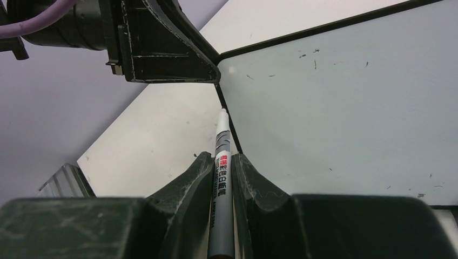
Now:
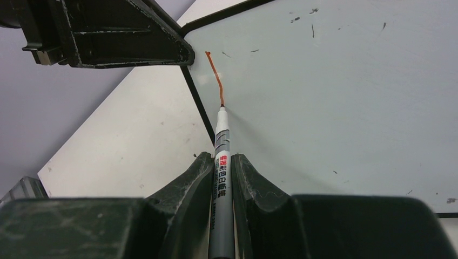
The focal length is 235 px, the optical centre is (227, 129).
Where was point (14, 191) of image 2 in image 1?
[57, 175]
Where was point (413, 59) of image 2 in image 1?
[389, 88]
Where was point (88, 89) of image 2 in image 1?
[121, 89]
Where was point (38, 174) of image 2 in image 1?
[77, 161]
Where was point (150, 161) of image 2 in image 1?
[177, 155]
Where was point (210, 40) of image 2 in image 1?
[238, 66]
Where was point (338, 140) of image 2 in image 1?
[333, 145]
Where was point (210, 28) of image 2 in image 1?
[239, 58]
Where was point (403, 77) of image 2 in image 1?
[382, 100]
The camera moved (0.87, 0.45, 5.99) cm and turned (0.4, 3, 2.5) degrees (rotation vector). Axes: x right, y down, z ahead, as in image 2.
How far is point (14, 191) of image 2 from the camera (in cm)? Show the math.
Match in image 1: (57, 175)
Lens distortion: small
Without the rotation = (57, 175) rotated by (-0.4, -3, -2.5) degrees = (40, 187)
Parallax in x = 40 − 14 = 26 px
Pixels from centre = 40 − 227 = -187 px
Depth = (focal length × move right − pixels from centre × move ahead) / parallax = (235 × 0.87 − (-187) × 5.99) / 26 = (204.45 − (-1120.13)) / 26 = 1324.58 / 26 = 50.9 cm
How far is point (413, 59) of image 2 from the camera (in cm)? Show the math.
Match in image 1: (389, 88)
Lens distortion: small
Without the rotation = (389, 88) rotated by (-0.4, -3, -2.5) degrees = (369, 85)
Parallax in x = 369 − 413 = -44 px
Pixels from centre = 369 − 227 = 142 px
Depth = (focal length × move right − pixels from centre × move ahead) / parallax = (235 × 0.87 − 142 × 5.99) / (-44) = (204.45 − 850.58) / (-44) = -646.13 / (-44) = 14.7 cm
